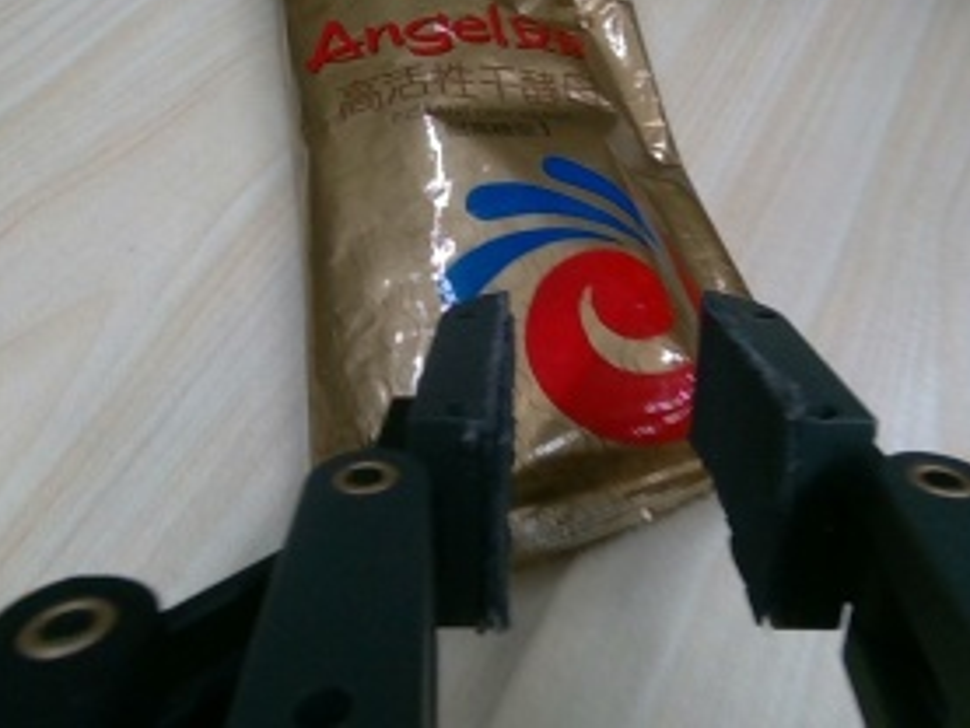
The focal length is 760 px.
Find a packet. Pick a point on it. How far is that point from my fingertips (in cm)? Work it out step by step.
Where the fingertips would meet: at (604, 358), depth ≈ 11.4 cm
Packet: at (499, 183), depth ≈ 14.4 cm
Ahead = object depth - fingertip depth = 14.4 - 11.4 = 3.0 cm
Right of the fingertips ≈ -1.7 cm
Down from the fingertips ≈ -3.1 cm
Total distance = √(ahead² + right² + down²) = √(3.0² + (-1.7)² + (-3.1)²) = 4.6 cm
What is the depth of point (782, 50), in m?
0.207
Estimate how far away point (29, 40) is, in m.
0.187
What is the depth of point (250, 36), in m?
0.193
